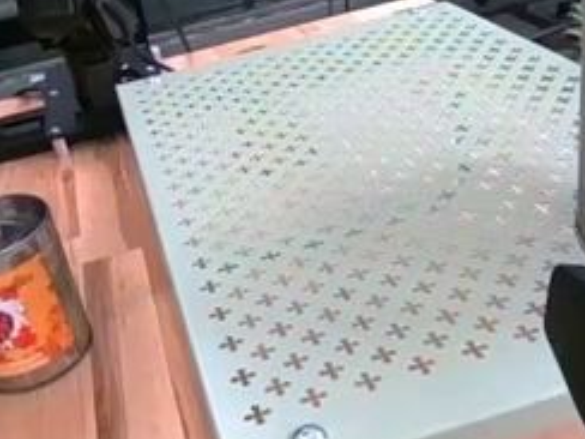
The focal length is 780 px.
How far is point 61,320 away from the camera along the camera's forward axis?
0.443m

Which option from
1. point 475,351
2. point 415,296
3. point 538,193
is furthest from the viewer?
point 538,193

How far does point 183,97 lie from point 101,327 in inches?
6.43

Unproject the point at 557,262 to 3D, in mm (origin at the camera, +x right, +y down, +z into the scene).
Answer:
(82, 13, 257)

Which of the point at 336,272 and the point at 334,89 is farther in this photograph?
the point at 334,89

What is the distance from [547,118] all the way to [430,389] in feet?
0.547

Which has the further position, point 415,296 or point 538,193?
point 538,193

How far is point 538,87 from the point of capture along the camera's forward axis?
366 millimetres

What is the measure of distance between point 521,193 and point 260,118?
139 mm

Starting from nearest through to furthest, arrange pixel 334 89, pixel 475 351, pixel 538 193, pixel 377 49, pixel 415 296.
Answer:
pixel 475 351, pixel 415 296, pixel 538 193, pixel 334 89, pixel 377 49

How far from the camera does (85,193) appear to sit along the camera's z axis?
65.3 centimetres

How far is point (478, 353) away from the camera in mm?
228

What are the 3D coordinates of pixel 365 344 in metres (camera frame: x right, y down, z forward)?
(0.021, 0.036, 0.237)

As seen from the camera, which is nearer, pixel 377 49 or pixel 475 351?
pixel 475 351

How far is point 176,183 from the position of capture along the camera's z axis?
339 mm

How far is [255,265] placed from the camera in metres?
0.278

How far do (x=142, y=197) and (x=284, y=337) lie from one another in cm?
40.8

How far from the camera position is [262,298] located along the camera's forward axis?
0.261 metres

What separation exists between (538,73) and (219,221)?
177 millimetres

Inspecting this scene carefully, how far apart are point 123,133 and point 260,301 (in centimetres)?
52.4

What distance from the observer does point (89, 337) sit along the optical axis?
47.4 cm

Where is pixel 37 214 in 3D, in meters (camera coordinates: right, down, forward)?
(-0.147, -0.003, 0.434)

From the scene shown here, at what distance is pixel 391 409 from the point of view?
0.214m
